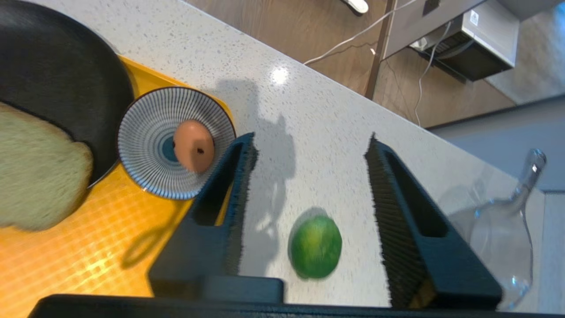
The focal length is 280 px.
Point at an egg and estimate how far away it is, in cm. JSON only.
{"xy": [193, 141], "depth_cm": 29.2}
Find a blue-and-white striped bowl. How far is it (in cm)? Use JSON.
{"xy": [171, 105], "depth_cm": 28.8}
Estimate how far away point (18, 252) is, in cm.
27.0
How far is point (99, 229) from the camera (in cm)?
29.8
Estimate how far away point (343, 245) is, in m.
0.417
